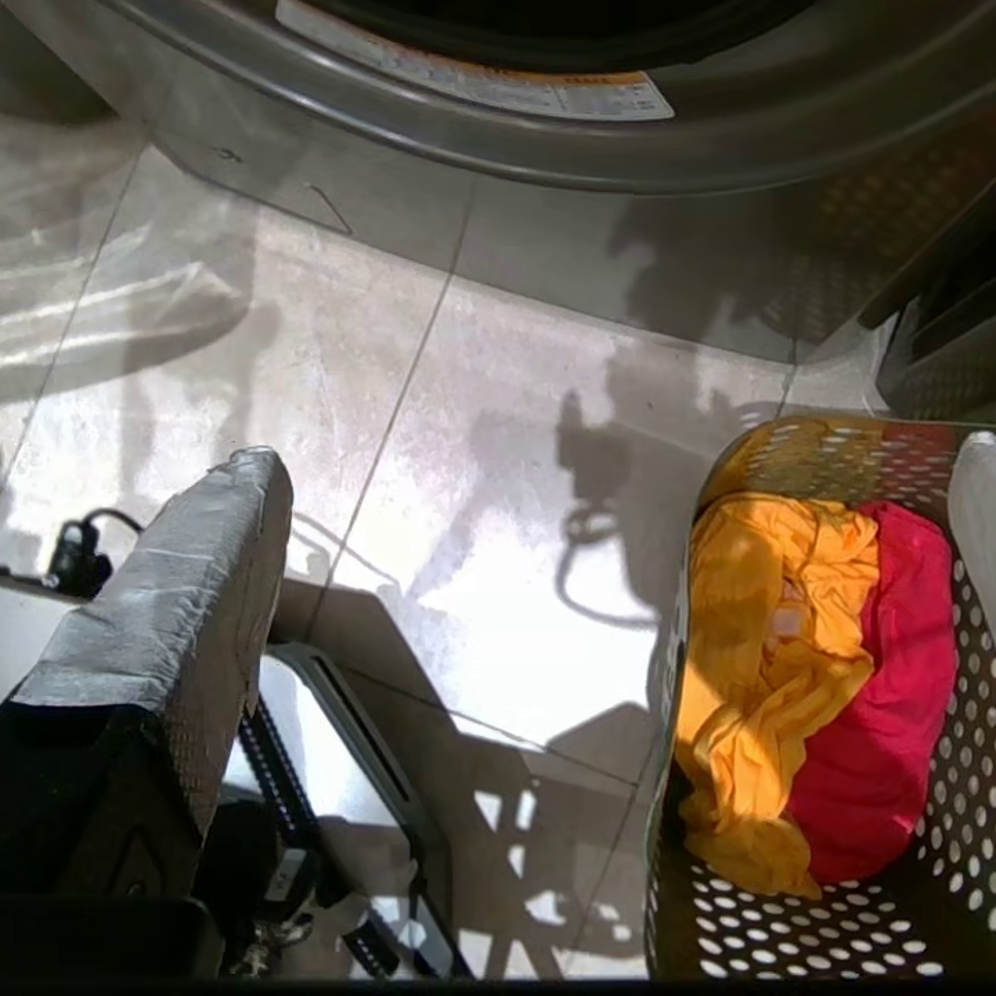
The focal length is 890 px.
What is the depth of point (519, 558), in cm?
82.3
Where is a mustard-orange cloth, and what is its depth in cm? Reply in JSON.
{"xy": [765, 664], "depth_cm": 72.4}
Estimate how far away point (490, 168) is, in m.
0.552
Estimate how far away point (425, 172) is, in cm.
59.0
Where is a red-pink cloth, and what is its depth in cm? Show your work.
Pixel: (886, 721)
Endpoints: (836, 882), (928, 520)
Span in pixels = √((928 - 836)² + (882 - 520)²) = 374 px
True span ≈ 30.2 cm
Depth = focal length × true span / span in pixels = 890 × 30.2 / 374 = 71.9 cm
